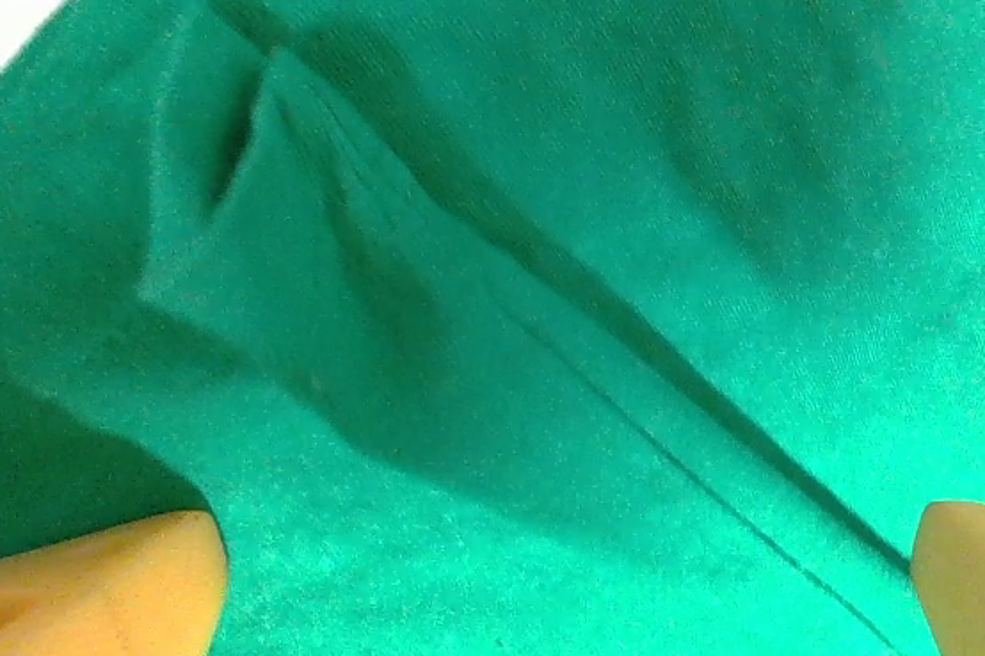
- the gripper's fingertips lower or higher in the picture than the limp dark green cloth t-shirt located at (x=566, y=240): Lower
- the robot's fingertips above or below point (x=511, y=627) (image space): Above
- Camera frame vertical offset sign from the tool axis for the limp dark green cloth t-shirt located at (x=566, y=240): Up
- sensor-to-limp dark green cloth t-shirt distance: 10.3 centimetres
